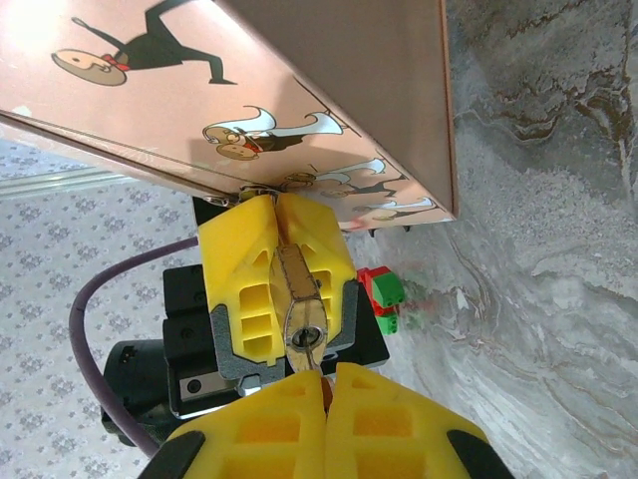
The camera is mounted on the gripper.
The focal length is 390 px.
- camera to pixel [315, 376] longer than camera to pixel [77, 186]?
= No.
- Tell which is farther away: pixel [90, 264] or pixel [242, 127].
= pixel [90, 264]
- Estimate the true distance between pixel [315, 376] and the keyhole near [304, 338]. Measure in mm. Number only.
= 24
